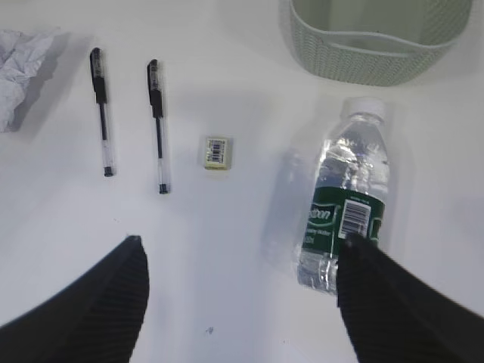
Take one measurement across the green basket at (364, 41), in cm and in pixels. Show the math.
Physical size ≈ 13.3 cm
Edge pixels: (293, 43), (454, 43)
Size in pixels = 454 - 293 = 161 px
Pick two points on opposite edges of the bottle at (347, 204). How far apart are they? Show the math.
Physical size ≈ 17.5 cm
Edge pixels: (329, 292), (370, 98)
Size in pixels = √((370 - 329)² + (292 - 98)²) = 198 px
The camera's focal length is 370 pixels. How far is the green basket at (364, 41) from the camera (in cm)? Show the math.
Depth = focal length · physical size / size in pixels = 370 · 13.3 / 161 = 30.6 cm
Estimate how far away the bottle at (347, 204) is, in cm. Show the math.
Depth = focal length · physical size / size in pixels = 370 · 17.5 / 198 = 32.7 cm
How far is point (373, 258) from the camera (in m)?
0.10
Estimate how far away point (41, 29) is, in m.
0.44
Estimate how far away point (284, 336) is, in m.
0.33
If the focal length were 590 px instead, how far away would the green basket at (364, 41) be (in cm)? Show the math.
Depth = focal length · physical size / size in pixels = 590 · 13.3 / 161 = 48.7 cm
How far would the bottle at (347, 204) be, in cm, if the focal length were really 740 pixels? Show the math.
Depth = focal length · physical size / size in pixels = 740 · 17.5 / 198 = 65.4 cm
